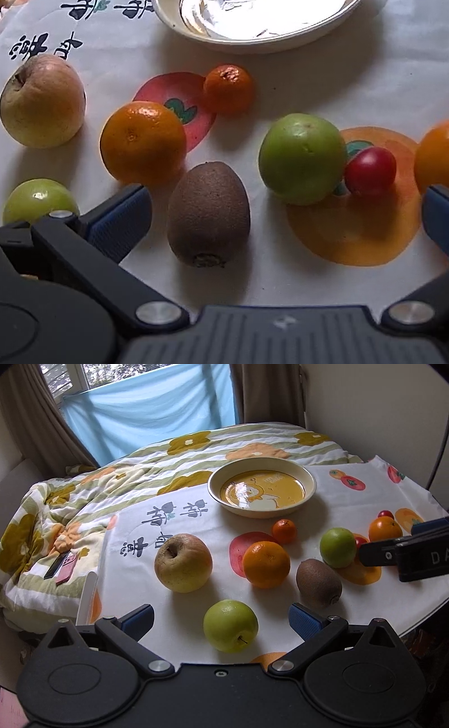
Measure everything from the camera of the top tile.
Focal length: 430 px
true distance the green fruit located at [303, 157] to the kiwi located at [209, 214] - 0.061 metres.
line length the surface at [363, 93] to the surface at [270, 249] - 0.132 metres.
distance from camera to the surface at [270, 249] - 0.258 metres.
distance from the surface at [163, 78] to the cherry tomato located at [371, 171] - 0.189 metres.
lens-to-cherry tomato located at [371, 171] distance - 0.240 metres.
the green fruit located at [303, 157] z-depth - 0.236 metres.
